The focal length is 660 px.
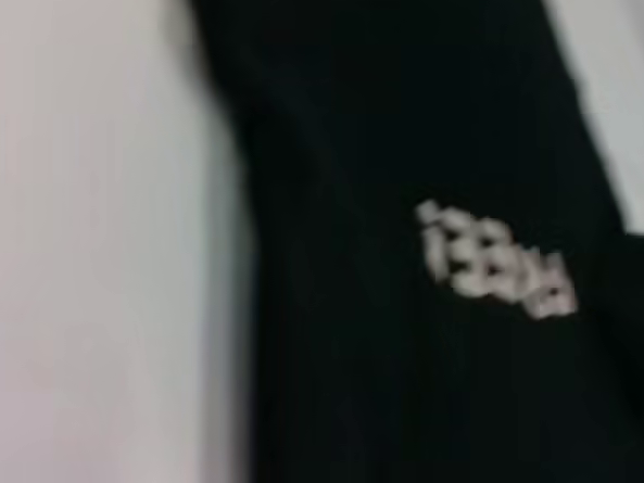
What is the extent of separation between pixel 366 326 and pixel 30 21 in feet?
0.59

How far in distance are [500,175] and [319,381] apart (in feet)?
0.85

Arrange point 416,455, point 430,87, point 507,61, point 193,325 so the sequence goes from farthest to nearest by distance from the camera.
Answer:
point 507,61 > point 430,87 > point 416,455 > point 193,325

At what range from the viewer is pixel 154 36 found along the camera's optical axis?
10.87 inches

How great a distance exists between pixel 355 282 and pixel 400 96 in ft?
0.51

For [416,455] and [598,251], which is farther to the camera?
[598,251]

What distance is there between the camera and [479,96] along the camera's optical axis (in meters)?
0.49

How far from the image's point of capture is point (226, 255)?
0.857 ft

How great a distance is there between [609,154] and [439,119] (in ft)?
1.10

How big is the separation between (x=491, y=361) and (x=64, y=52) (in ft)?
0.86

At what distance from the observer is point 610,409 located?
1.477 feet

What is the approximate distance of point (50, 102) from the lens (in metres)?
0.23

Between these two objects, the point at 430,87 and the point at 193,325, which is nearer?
the point at 193,325

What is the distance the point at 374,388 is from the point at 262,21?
0.613 feet

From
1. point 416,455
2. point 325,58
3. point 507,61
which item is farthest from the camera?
point 507,61

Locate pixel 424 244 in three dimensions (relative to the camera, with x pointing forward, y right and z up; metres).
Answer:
(0.363, 0.056, -0.002)

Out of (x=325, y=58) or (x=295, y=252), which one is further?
(x=325, y=58)

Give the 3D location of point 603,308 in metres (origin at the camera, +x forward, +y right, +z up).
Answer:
(0.492, 0.208, -0.050)

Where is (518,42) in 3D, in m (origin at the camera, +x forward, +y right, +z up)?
(0.593, 0.175, 0.177)

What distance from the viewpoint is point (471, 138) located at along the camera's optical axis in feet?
1.50

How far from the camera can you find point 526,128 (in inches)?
20.96

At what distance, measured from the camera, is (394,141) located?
15.06 inches

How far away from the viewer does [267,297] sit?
267 millimetres
